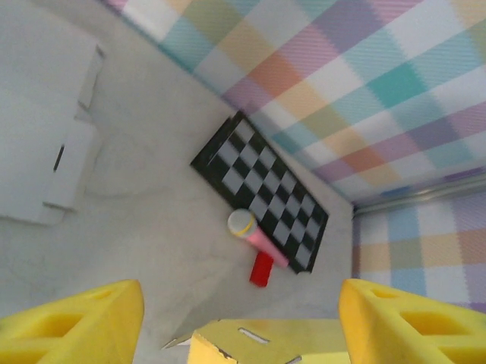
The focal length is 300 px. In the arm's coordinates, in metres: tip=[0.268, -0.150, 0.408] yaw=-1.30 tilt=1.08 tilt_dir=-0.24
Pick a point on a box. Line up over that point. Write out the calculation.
Box: at (266, 343)
Where the gripper would land: (20, 312)
Gap right in the picture ≈ 0.137 m
Gap up in the picture ≈ -0.027 m
Picture right, in the arm's axes = (cos(yaw), sin(yaw)) = (cos(-1.30), sin(-1.30)) = (0.267, -0.964)
Picture up, in the arm's axes = (-sin(yaw), cos(yaw)) = (0.964, 0.267)
Move = gap right × picture right + gap up × picture up = 0.137 × (0.267, -0.964) + (-0.027) × (0.964, 0.267) = (0.011, -0.139) m
Target = tip + move = (0.268, -0.150) + (0.011, -0.139) = (0.279, -0.289) m
Distance to move = √(0.011² + (-0.139)²) = 0.139 m
Lined up before moving (within 0.02 m)? 0.139 ≥ 0.02, so no
